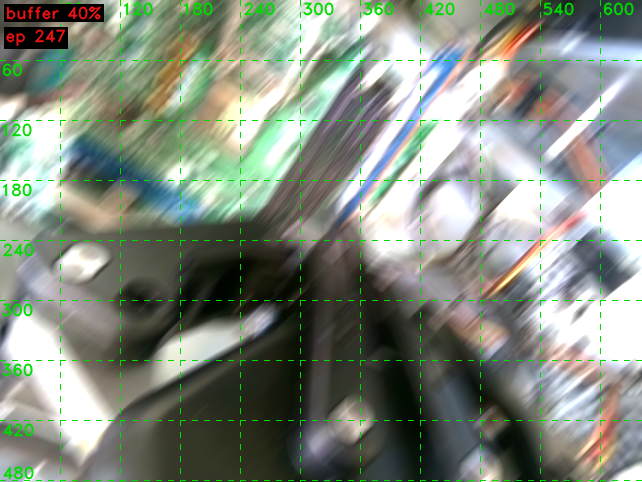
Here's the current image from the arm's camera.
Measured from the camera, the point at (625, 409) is 8.6 inches away.
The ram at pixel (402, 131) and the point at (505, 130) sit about 6.2 inches from each other.
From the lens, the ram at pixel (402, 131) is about 5.7 inches away.
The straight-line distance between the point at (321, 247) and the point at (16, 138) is 11.1 inches.
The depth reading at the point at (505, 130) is 10.5 inches.
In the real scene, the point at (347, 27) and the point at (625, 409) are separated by 10.8 inches, point to point.
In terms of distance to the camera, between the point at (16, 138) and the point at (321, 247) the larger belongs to the point at (16, 138).
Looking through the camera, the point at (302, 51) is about 9.1 inches away.
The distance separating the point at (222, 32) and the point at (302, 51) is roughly 2.2 inches.
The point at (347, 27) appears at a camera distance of 9.5 inches.
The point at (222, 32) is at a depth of 9.6 inches.
